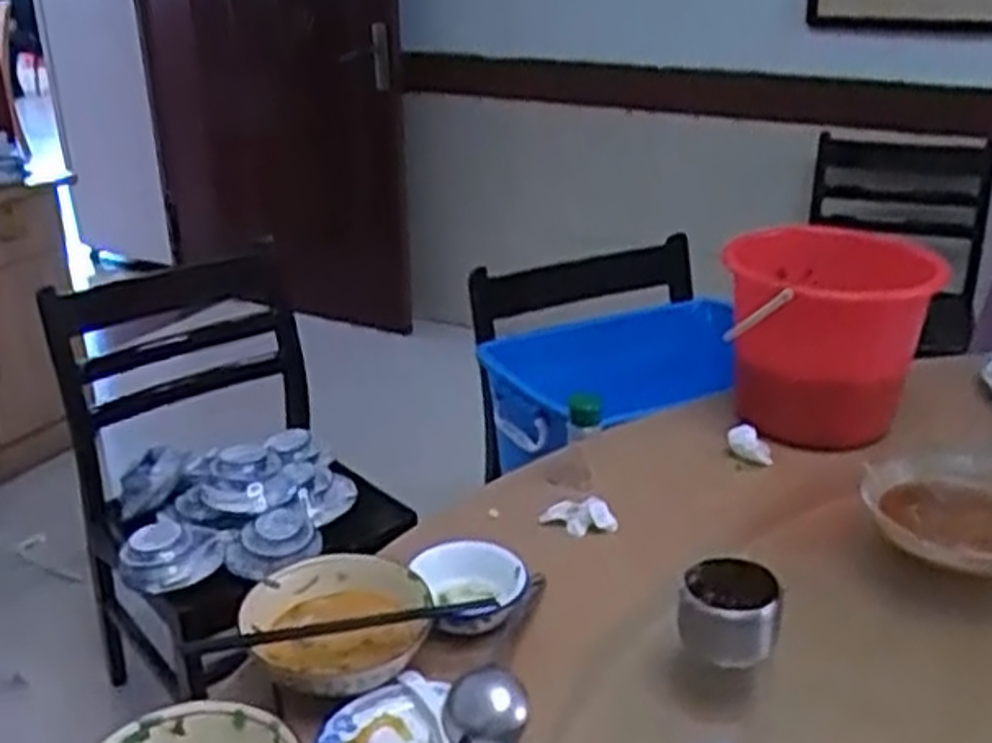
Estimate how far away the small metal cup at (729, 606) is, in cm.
87.0
